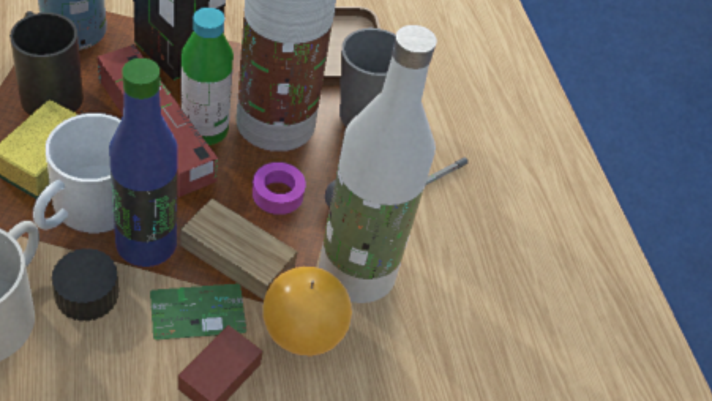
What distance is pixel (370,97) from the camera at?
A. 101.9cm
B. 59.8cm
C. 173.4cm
A
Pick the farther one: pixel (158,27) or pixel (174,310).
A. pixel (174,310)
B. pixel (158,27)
B
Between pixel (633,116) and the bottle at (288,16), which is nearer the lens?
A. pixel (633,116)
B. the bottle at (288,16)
B
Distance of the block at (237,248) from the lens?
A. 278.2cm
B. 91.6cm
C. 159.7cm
B
